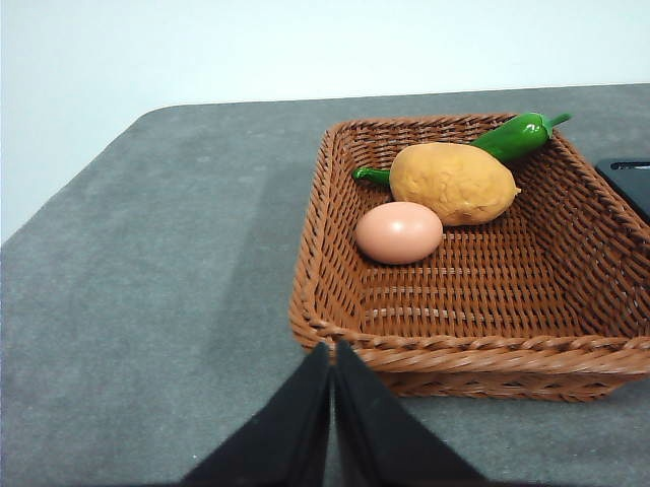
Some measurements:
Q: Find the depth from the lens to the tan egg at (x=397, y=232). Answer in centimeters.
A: 30.3 centimetres
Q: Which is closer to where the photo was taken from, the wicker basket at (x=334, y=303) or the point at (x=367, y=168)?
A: the wicker basket at (x=334, y=303)
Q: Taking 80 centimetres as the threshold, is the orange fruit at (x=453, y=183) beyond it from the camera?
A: no
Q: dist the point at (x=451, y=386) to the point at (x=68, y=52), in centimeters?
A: 71.2 centimetres
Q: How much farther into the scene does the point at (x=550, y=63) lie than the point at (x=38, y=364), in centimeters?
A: 40.0 centimetres
